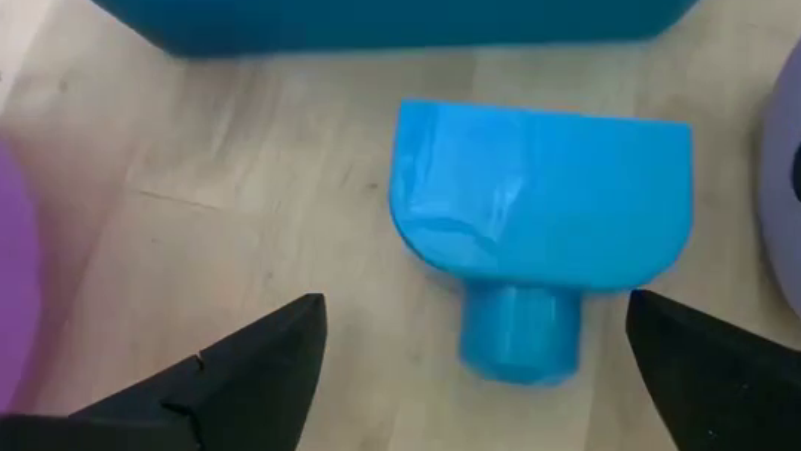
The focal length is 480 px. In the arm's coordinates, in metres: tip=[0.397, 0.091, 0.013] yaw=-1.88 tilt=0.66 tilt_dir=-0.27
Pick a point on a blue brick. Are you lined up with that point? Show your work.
Blue brick: at (541, 234)
Spot straight below the gripper: (473, 307)
Gap right in the image ≈ 0.012 m
Gap up in the image ≈ 0.010 m
Image right, in the arm's axes = (cos(yaw), sin(yaw)) = (cos(-1.88), sin(-1.88)) = (-0.304, -0.953)
Image up, in the arm's axes = (-sin(yaw), cos(yaw)) = (0.953, -0.304)
Move = gap right × image right + gap up × image up = 0.012 × (-0.304, -0.953) + 0.010 × (0.953, -0.304) = (0.006, -0.014) m
New position = tip + move = (0.397, 0.091) + (0.006, -0.014) = (0.403, 0.077) m
Distance to move = √(0.006² + (-0.014)²) = 0.015 m
Lined up (within 0.02 m)? 0.015 < 0.02, so yes
